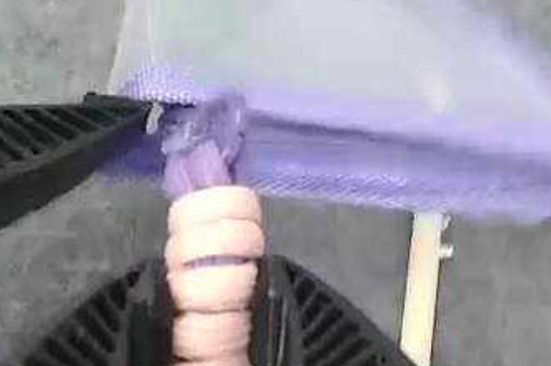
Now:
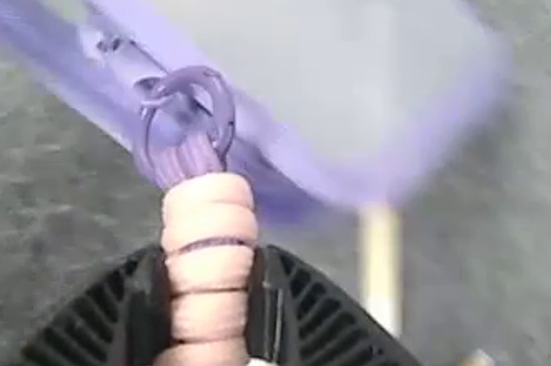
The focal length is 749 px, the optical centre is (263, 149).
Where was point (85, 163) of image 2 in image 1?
[129, 223]
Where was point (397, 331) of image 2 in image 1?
out of view
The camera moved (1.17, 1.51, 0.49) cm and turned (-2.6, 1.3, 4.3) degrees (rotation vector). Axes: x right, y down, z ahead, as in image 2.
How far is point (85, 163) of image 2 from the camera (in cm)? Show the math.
Match in image 1: (129, 223)
Lens distortion: small
Without the rotation = (129, 223) rotated by (2.6, -1.3, -4.3) degrees = (117, 200)
Shift in y = 200 − 163 = 37 px
Pixels from centre = 200 − 149 = 51 px
Depth = (focal length × move down − pixels from centre × move ahead) / shift = (749 × 1.51 − 51 × 0.49) / 37 = (1130.99 − 24.99) / 37 = 1106 / 37 = 29.9 cm
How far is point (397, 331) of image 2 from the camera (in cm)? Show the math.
Match in image 1: out of view, so can't triangulate
Depth by eye ≈ 29.7 cm
